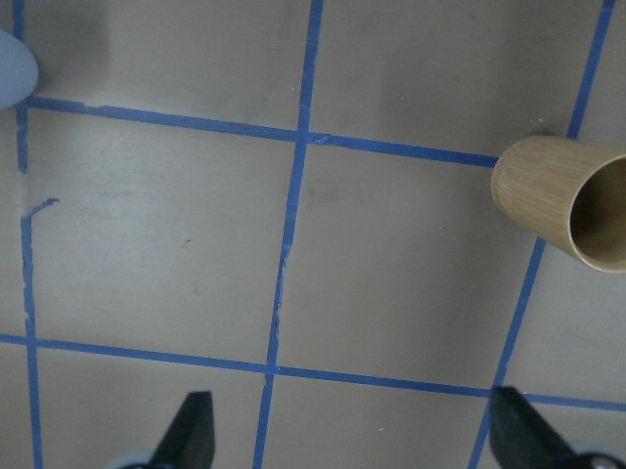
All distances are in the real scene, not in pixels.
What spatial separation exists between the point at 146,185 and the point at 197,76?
0.352ft

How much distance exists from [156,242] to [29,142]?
0.14 m

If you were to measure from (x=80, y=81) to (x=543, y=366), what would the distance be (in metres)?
0.52

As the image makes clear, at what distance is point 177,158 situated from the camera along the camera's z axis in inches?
15.97

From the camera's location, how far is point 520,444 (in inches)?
4.88

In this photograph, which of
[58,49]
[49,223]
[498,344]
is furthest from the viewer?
[498,344]

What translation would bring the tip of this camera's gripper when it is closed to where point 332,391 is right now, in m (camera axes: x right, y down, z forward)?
(0.006, 0.107, 0.318)

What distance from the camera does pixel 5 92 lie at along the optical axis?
33.9 centimetres

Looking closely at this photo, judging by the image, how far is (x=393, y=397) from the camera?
480mm

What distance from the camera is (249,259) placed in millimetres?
435

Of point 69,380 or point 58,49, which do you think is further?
point 69,380

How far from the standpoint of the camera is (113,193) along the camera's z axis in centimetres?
41.5

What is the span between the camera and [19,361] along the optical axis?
0.47 m

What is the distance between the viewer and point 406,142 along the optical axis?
402 millimetres

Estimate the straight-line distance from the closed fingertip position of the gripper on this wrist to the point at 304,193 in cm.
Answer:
27.3

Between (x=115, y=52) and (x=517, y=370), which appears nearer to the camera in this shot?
(x=115, y=52)

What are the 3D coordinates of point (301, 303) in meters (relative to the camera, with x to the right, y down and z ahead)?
(-0.013, 0.068, 0.448)

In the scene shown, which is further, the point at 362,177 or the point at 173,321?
the point at 173,321

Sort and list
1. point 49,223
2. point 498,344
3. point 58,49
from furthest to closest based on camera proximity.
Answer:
point 498,344
point 49,223
point 58,49

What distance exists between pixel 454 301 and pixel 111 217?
0.34 meters

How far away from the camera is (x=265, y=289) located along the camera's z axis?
0.44 meters

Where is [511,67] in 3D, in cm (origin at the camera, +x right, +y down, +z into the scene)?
(16.5, -14.1, 38.4)

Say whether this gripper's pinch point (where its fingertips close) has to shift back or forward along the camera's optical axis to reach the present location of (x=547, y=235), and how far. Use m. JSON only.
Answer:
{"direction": "forward", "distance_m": 0.169}

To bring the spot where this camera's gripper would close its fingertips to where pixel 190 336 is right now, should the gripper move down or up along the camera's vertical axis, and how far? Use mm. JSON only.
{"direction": "down", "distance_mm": 45}

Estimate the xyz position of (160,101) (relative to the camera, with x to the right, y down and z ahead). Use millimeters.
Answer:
(-132, -115, 391)

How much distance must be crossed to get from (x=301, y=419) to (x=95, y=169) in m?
0.33

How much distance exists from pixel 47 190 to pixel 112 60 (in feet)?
0.44
